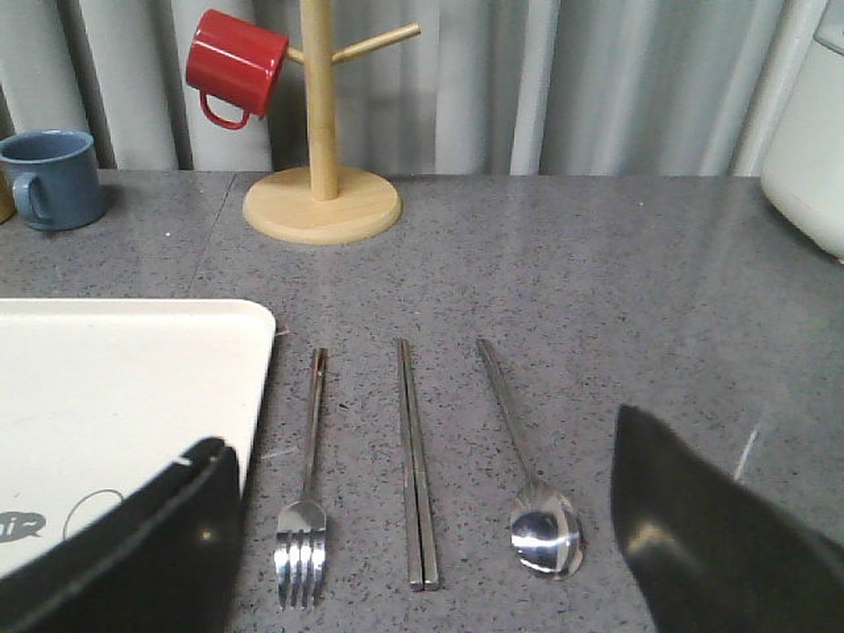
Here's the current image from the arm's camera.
After swapping the positions of the spoon at column 546, row 534 and the fork at column 300, row 533 in an editor, which side of the fork at column 300, row 533 is the spoon at column 546, row 534 on, right or left?

left

With respect to the spoon at column 546, row 534, does a rightward slide of the gripper in the camera image move it away from it or toward it?

toward it

